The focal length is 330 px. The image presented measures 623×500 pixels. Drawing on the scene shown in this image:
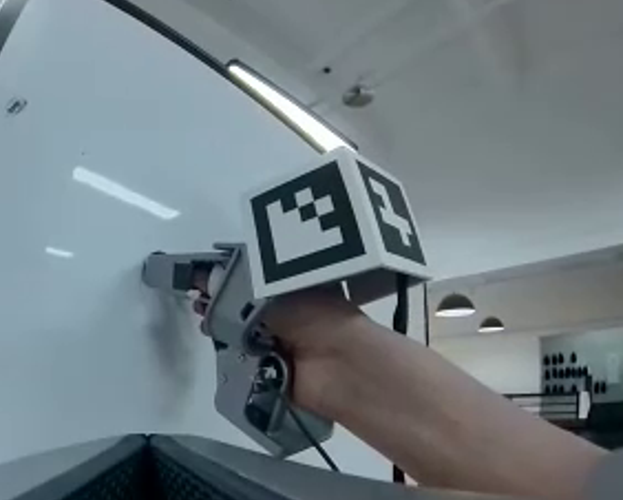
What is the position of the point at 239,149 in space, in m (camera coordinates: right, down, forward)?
(-0.085, -0.130, 0.422)

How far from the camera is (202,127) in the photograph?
36.9cm

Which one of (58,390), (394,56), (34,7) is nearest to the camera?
(58,390)

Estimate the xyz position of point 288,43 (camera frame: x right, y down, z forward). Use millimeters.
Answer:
(-73, -1636, 2548)

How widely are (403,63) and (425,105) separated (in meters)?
0.551

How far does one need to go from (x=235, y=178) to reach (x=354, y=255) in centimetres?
27.6

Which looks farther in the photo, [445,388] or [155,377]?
[155,377]

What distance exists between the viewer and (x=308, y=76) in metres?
2.876

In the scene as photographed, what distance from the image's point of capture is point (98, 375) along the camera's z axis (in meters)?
0.204

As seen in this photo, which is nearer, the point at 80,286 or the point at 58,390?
the point at 58,390

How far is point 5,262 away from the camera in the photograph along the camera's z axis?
159mm

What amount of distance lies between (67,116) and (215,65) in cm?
26.0

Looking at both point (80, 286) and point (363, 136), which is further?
point (363, 136)

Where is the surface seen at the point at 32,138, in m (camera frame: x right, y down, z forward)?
(-0.206, -0.095, 0.190)

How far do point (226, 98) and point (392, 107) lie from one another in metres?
3.104

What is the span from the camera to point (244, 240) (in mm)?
384

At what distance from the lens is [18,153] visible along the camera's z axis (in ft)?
0.588

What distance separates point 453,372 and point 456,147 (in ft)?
12.320

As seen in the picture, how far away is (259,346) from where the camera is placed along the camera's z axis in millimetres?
190

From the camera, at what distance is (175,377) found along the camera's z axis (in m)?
0.267

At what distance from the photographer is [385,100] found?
312.5 cm

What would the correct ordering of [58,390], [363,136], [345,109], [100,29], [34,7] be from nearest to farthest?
[58,390] → [34,7] → [100,29] → [345,109] → [363,136]

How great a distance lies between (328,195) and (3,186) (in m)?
0.220
